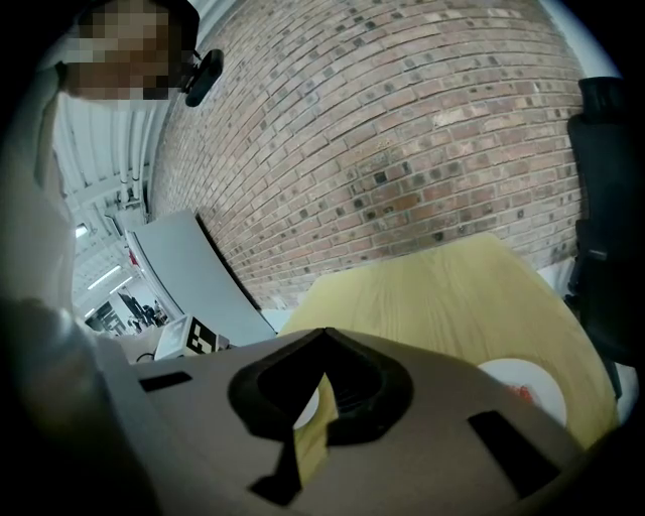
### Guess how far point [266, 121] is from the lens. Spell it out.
twenty-one inches

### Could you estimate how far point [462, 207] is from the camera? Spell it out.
eighteen inches

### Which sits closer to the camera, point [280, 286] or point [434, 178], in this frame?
point [434, 178]

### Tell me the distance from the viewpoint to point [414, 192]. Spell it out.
twenty inches

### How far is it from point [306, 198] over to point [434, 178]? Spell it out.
twenty-one inches

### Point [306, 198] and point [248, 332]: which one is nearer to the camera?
point [306, 198]

